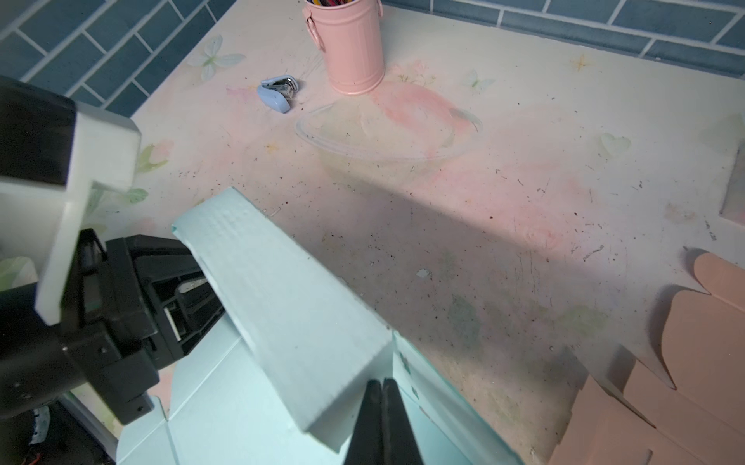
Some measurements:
Can the hand, opened 0.08 m, get around the blue stapler? Return a boolean.
True
What is the depth value of the blue stapler, in m? Tell me briefly.
0.411 m from the camera.
What's the camera's distance to the pink metal bucket, in m? Tell me briefly.
Approximately 0.328 m.
